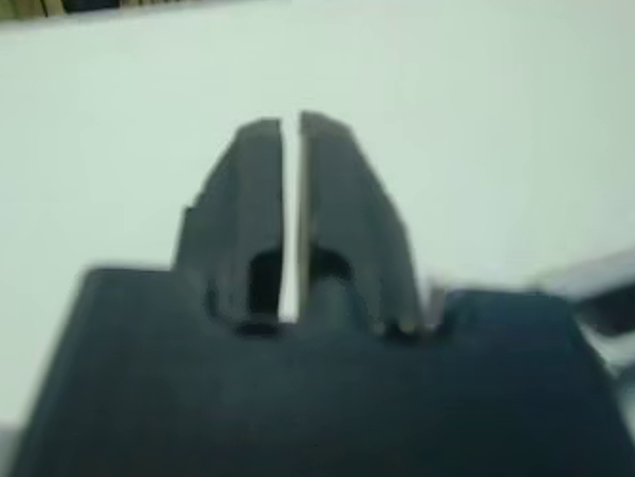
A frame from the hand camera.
Q: Which is nearer to us in this shot, the surface at [111, 79] or the surface at [454, 172]?
A: The surface at [454, 172].
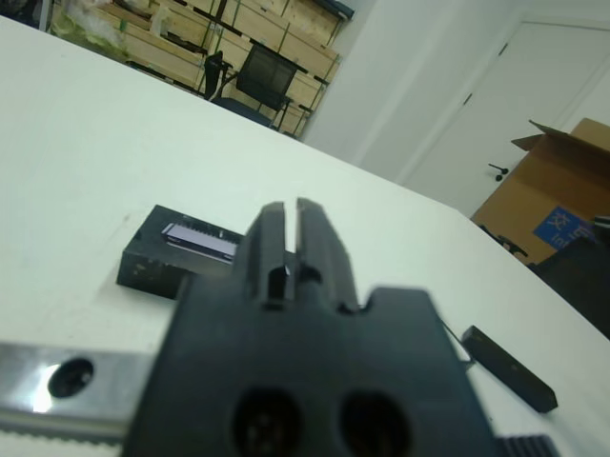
Q: Which is nearer to us in this shot, the surface at [409, 142] or the surface at [494, 137]?
A: The surface at [494, 137].
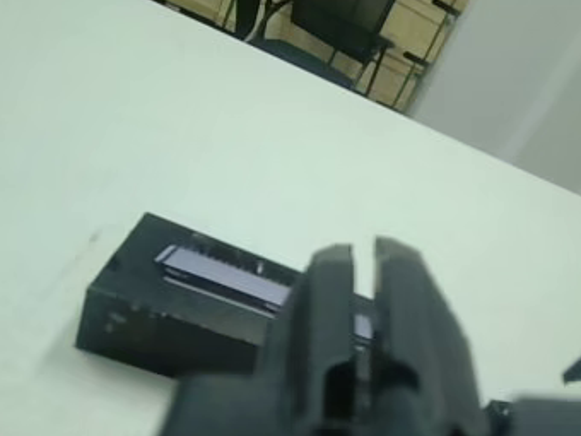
Q: Which is nearer to us in this shot, the surface at [342, 105] or the surface at [410, 60]?
A: The surface at [342, 105].
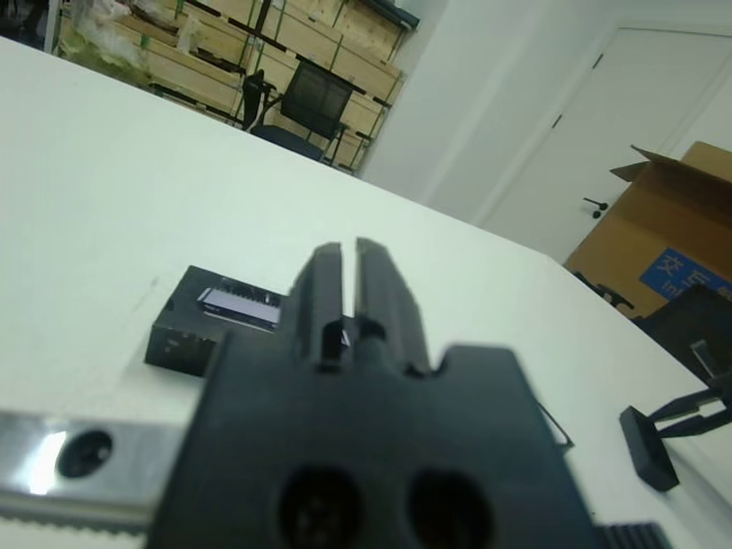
Q: Which is nearer to us in this shot, the surface at [117, 396] or the surface at [623, 459]?
A: The surface at [117, 396].
